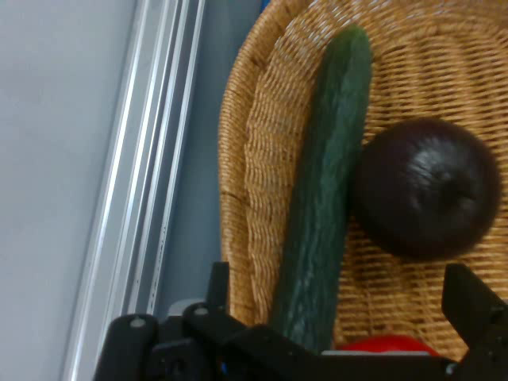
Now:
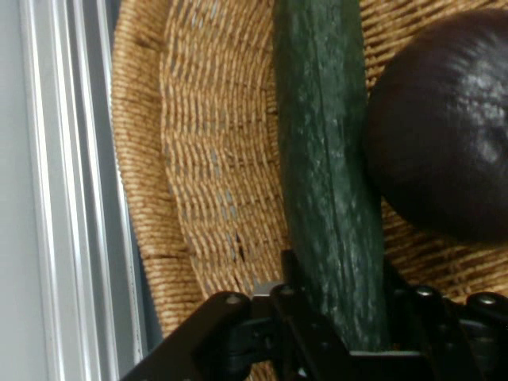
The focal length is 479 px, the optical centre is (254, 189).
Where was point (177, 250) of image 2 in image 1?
[241, 196]
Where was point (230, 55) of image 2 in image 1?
[303, 84]
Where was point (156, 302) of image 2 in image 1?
[222, 221]
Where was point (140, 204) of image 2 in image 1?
[227, 159]
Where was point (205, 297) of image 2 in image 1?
[250, 232]
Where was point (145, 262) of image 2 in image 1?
[221, 195]
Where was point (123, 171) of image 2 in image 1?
[221, 135]
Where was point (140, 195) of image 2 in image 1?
[227, 153]
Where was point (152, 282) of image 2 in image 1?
[222, 208]
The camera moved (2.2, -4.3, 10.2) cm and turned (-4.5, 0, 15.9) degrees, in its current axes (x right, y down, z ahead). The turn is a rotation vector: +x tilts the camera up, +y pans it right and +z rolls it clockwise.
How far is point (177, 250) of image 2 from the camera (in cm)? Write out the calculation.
Match in image 1: (241, 196)
Lens distortion: small
Without the rotation = (241, 196) rotated by (4.5, 0, -15.9) degrees = (238, 162)
Shift in y = 162 − 250 = -88 px
Pixels from centre = 162 − 189 = -27 px
Depth = (focal length × move down − pixels from centre × move ahead) / shift = (479 × (-4.3) − (-27) × 10.2) / (-88) = (-2059.7 − (-275.4)) / (-88) = -1784.3 / (-88) = 20.3 cm
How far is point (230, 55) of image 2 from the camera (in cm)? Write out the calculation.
Match in image 1: (303, 84)
Lens distortion: small
Without the rotation = (303, 84) rotated by (4.5, 0, -15.9) degrees = (267, 35)
Shift in x = 267 − 230 = 37 px
Pixels from centre = 267 − 254 = 13 px
Depth = (focal length × move right − pixels from centre × move ahead) / shift = (479 × 2.2 − 13 × 10.2) / 37 = (1053.8 − 132.6) / 37 = 921.2 / 37 = 24.9 cm
